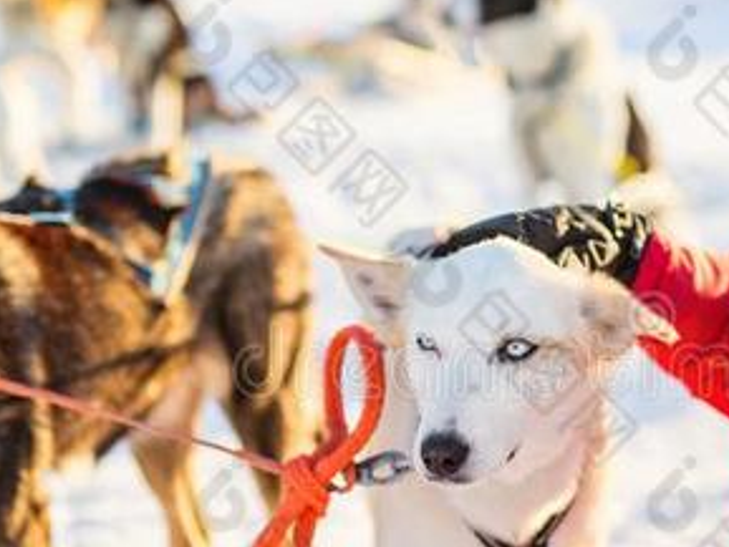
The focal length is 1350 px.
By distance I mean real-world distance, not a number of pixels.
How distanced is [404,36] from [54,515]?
11.8 meters

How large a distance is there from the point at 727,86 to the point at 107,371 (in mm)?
11176

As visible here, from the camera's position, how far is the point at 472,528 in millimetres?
2212

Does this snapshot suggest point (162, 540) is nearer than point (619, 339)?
No

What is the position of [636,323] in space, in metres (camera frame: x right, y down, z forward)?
(0.42, 0.08, 2.06)

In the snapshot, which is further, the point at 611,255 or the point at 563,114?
the point at 563,114

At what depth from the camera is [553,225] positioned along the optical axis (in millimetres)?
2233

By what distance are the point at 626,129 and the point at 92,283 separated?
442cm

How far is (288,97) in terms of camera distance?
13471 millimetres

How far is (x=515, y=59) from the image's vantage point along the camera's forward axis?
677cm

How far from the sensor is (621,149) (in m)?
6.79

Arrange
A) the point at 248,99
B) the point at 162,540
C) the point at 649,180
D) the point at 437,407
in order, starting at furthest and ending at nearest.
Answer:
the point at 248,99
the point at 649,180
the point at 162,540
the point at 437,407

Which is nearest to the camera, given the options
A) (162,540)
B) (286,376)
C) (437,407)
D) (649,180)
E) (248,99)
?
(437,407)

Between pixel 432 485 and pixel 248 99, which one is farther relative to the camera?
pixel 248 99

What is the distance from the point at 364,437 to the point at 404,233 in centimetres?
56

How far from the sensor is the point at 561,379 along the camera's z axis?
2069 mm

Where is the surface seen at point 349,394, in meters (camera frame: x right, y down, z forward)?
(-0.03, 0.25, 2.84)

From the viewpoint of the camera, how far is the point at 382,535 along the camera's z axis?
2.31 metres

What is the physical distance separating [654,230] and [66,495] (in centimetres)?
280

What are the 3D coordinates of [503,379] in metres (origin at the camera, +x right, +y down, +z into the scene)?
(0.20, 0.16, 1.98)

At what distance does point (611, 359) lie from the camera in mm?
2139

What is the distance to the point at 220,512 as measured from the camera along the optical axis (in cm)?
433

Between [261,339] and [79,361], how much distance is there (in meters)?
0.52
